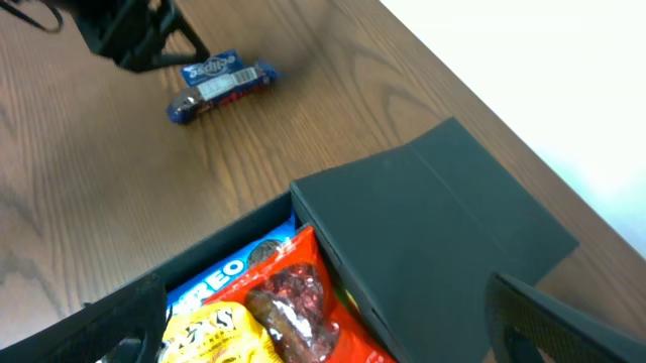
Am I, at my fingertips, closer than 4 inches to the Oreo pack at column 187, row 296?
=> no
If the end effector travels 3 inches straight along where it's pointed, does it stop short of the lid at column 429, row 221?
=> yes
How much farther forward along the tool axis is the red candy packet at column 284, row 290 than the fingertips?
=> 5.3 inches
